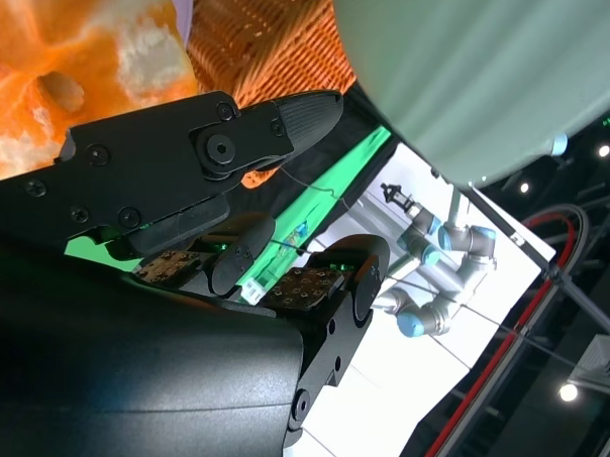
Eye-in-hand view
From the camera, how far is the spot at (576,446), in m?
~1.823 m

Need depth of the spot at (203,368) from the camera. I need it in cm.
~6.1 cm

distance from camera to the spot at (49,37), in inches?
~5.0 in

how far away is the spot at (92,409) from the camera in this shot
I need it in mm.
~51 mm

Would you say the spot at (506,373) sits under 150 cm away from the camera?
No

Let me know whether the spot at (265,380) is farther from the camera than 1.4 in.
Yes

